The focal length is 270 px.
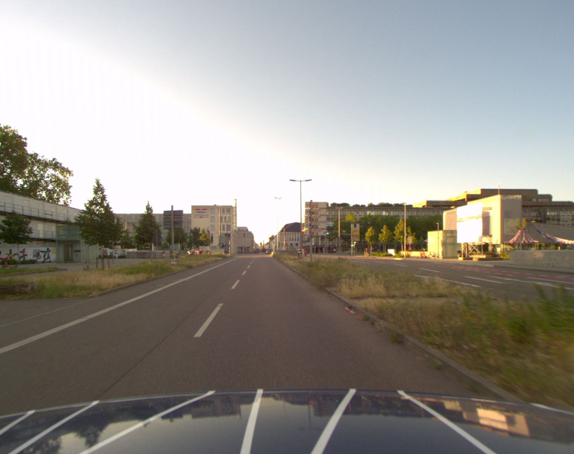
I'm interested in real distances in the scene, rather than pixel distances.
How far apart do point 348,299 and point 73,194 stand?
65.0 meters

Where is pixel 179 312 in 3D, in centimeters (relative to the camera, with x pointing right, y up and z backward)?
(-301, -235, -709)

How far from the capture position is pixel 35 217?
1311 inches

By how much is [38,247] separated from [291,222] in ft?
113

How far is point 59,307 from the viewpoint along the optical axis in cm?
784

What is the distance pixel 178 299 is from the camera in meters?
9.15

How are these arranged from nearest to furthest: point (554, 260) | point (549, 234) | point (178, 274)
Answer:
1. point (178, 274)
2. point (554, 260)
3. point (549, 234)

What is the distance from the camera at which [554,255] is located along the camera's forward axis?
24.7 metres

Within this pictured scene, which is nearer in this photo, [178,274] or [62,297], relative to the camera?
[62,297]

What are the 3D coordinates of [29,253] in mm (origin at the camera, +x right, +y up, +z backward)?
(-32594, -3262, -31188)

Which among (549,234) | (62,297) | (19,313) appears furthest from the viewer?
(549,234)

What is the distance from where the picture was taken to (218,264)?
30.1 meters

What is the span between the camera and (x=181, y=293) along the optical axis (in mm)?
10234

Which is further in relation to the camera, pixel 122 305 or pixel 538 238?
pixel 538 238

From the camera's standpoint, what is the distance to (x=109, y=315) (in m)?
6.90

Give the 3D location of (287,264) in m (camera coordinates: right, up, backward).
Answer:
(-0.15, -3.32, -23.48)

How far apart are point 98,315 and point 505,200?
8023 cm

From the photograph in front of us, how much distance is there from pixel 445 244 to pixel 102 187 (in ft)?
142

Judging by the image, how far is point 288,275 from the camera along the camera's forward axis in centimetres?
1625

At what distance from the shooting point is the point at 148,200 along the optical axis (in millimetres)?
27004

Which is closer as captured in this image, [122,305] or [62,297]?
[122,305]

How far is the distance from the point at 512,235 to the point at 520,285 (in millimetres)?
66851

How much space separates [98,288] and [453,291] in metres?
12.7
